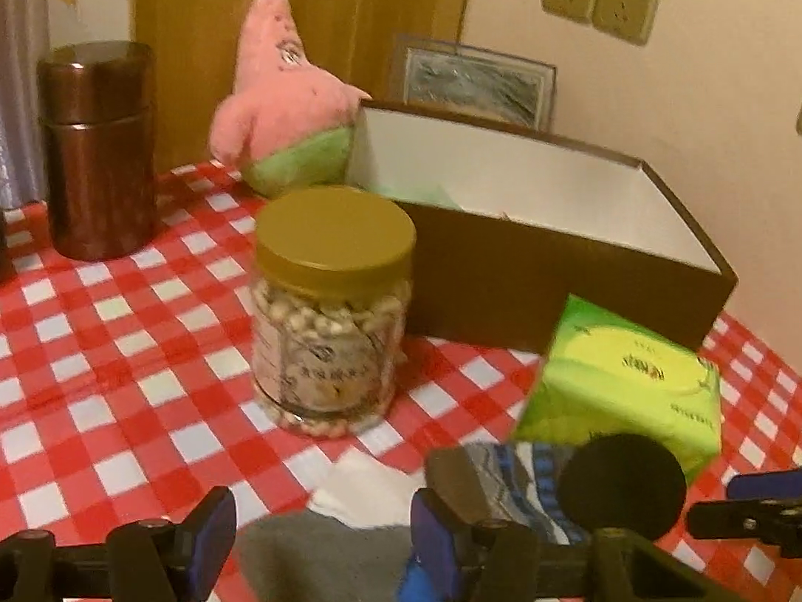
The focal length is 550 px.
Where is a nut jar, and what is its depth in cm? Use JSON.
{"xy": [331, 289], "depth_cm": 28.6}
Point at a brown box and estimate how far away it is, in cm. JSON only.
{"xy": [557, 202], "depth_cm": 59.1}
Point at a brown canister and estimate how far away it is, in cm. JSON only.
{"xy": [98, 86], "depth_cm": 38.7}
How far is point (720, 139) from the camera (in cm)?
47.7
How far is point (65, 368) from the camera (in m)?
0.382
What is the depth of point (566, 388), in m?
0.315
